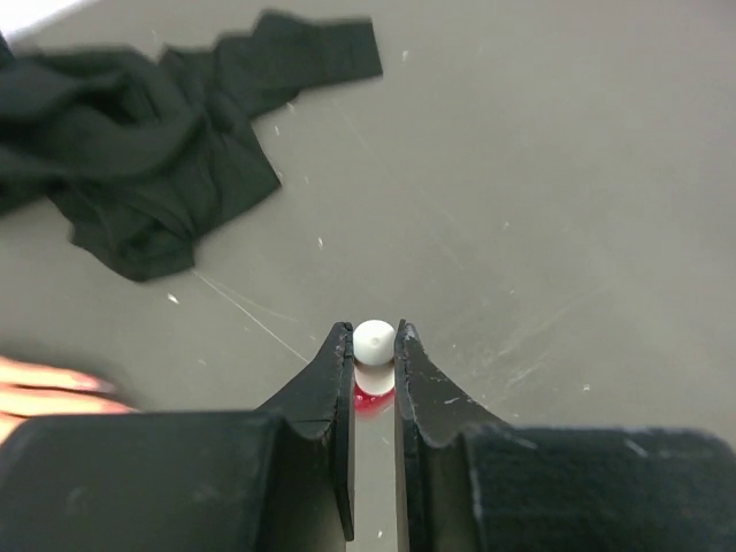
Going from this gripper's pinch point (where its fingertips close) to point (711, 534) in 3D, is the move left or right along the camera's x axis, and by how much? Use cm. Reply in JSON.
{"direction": "right", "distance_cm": 2.1}

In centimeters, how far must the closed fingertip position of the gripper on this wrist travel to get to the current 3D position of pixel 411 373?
5.1

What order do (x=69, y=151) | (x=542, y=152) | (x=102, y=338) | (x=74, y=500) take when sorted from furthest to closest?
(x=542, y=152) > (x=102, y=338) > (x=69, y=151) > (x=74, y=500)

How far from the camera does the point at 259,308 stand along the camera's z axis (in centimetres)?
32.0

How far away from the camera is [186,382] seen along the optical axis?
305 mm

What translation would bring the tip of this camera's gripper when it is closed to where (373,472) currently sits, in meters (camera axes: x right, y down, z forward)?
(-0.001, 0.106, 0.137)

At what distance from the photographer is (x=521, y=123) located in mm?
366

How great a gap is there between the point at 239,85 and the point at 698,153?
373 millimetres

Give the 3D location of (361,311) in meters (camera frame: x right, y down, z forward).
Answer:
(-0.009, 0.024, 0.319)

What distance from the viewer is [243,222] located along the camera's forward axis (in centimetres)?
34.1

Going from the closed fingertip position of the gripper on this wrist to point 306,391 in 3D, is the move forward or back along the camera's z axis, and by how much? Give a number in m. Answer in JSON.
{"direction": "back", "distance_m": 0.060}

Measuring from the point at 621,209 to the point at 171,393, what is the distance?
1.160 feet

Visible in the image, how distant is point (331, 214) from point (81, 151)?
0.17 m

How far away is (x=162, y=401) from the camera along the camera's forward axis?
301 millimetres

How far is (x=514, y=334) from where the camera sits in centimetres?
31.3

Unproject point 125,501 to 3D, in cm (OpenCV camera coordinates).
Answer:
(-1.7, 1.5, 3.0)

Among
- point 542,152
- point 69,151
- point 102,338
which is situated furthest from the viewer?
point 542,152

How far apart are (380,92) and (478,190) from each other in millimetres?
120

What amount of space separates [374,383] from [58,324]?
0.28 m

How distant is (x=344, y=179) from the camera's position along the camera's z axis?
0.35 meters

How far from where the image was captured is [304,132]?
0.36 meters

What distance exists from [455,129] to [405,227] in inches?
3.82

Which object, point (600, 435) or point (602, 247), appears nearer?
point (600, 435)

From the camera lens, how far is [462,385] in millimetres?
303

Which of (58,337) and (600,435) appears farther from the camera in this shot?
(58,337)

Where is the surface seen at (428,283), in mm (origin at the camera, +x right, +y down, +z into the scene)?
(39, 5, 325)
